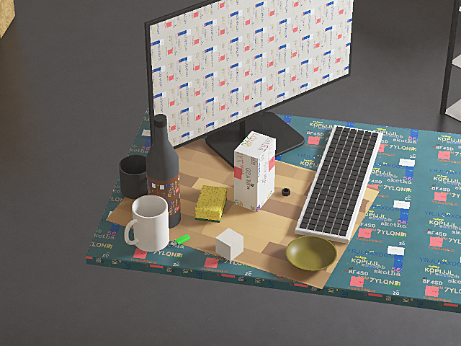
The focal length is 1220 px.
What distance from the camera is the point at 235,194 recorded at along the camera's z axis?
2.957 metres

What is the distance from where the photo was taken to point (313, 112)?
4.464 meters

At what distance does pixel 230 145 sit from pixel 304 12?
1.289ft

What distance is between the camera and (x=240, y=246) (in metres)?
2.825

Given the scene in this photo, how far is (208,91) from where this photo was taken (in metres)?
2.966

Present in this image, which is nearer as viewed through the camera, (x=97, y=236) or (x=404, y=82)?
(x=97, y=236)

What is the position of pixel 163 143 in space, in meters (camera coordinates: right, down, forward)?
(-0.153, -0.066, 2.774)

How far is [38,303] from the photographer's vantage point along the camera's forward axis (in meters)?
3.699

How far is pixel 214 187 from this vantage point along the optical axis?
2972 millimetres

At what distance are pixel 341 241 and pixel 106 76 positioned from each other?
1998mm

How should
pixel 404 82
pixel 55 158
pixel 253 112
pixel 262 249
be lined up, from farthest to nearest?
pixel 404 82, pixel 55 158, pixel 253 112, pixel 262 249

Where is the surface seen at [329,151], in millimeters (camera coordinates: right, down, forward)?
(253, -56, 3114)

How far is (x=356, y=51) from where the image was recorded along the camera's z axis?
4777 millimetres

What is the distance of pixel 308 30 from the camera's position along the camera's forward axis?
3.062 metres

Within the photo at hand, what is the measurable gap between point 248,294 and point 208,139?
0.734m

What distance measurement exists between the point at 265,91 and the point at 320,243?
1.504ft

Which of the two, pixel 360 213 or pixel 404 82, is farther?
pixel 404 82

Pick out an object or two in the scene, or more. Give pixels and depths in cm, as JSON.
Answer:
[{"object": "cube", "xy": [229, 244], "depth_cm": 279.5}, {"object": "monitor", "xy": [243, 67], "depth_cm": 299.3}]
